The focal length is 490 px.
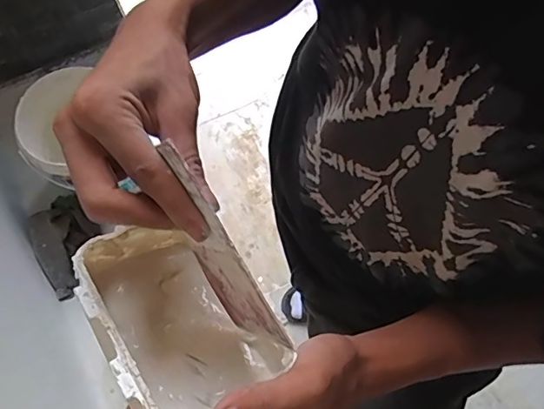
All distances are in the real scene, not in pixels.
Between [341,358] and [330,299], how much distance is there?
25.0 cm

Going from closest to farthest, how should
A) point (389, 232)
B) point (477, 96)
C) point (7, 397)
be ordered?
point (477, 96) < point (389, 232) < point (7, 397)

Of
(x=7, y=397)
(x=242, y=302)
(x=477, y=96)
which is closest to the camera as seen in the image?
(x=477, y=96)

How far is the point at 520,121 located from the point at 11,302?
2.929 ft

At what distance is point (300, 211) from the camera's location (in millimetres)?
419

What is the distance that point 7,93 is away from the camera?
0.969m

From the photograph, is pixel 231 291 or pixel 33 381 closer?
pixel 231 291

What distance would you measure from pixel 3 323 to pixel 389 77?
841 mm

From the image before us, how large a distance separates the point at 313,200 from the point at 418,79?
0.524 ft

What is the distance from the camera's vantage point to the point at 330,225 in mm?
385

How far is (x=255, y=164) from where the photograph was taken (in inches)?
61.59

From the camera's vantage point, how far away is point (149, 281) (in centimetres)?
33.9

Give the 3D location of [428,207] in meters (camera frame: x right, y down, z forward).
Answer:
(0.093, 0.002, 0.289)

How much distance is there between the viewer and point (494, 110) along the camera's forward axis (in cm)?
21.3

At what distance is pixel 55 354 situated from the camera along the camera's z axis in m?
0.871

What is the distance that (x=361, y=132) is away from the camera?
0.298 meters

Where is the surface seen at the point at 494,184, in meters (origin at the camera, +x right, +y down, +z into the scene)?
(0.105, -0.009, 0.230)

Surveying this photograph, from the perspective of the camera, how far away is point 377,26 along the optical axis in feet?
0.801

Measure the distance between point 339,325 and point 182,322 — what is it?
24.9 centimetres

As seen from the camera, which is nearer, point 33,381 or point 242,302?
point 242,302

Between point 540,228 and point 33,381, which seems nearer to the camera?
point 540,228

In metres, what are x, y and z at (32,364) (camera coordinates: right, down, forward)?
(-0.420, 0.280, 0.853)

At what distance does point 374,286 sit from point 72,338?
69.6 centimetres
